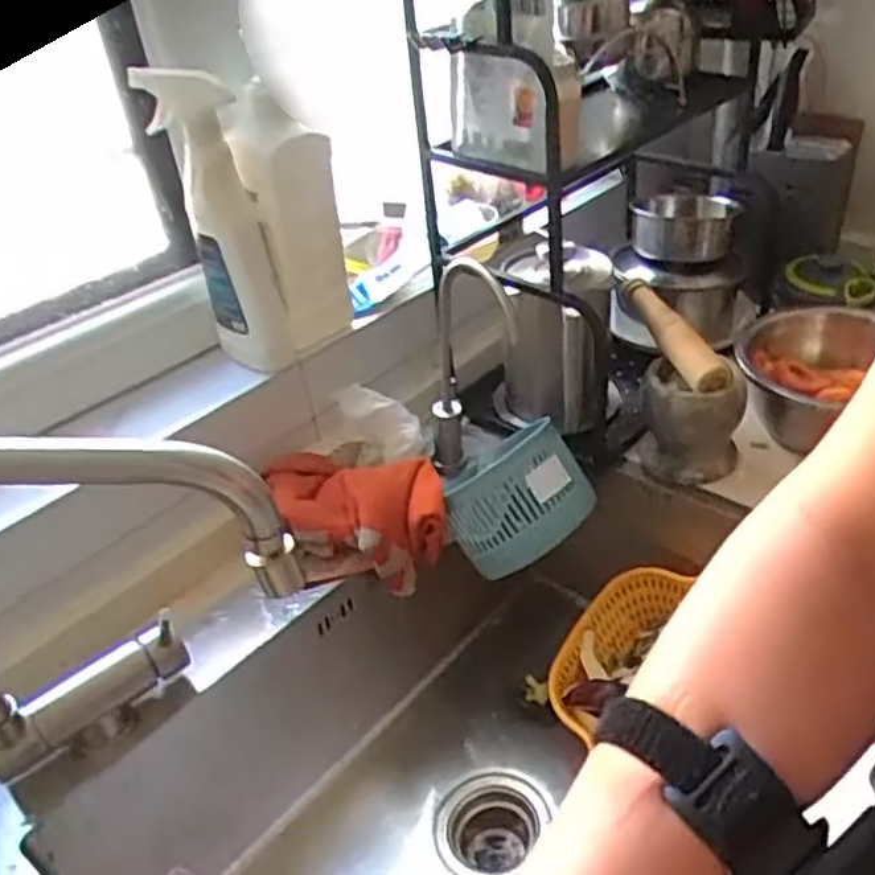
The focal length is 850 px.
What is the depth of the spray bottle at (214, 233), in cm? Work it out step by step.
Edge pixels: (174, 69), (280, 369)
Real size ≈ 27.2 cm
Size in the image = sqrt((280 - 174)^2 + (369 - 69)^2) = 318 px
Distance from the camera = focal length * real size / size in the image = 850 * 27.2 / 318 = 72.7 cm
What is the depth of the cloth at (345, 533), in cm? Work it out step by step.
Edge pixels: (277, 509), (447, 511)
Real size ≈ 16.3 cm
Size in the image = sqrt((447 - 277)^2 + (511 - 509)^2) = 170 px
Distance from the camera = focal length * real size / size in the image = 850 * 16.3 / 170 = 81.5 cm
